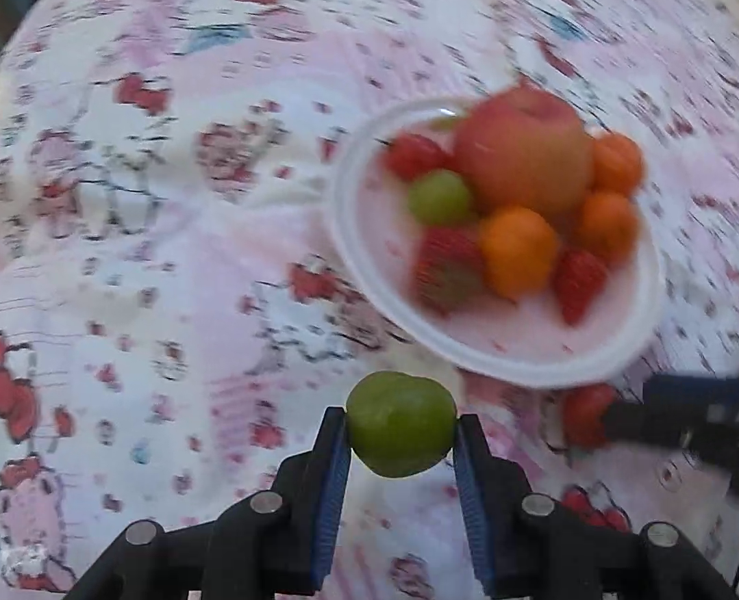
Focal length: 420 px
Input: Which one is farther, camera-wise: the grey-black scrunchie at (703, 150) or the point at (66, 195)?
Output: not found
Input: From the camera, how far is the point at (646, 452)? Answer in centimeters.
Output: around 18.0 centimetres
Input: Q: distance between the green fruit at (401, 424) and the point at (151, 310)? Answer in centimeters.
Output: around 12.9 centimetres
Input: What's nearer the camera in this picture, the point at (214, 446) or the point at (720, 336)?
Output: the point at (214, 446)
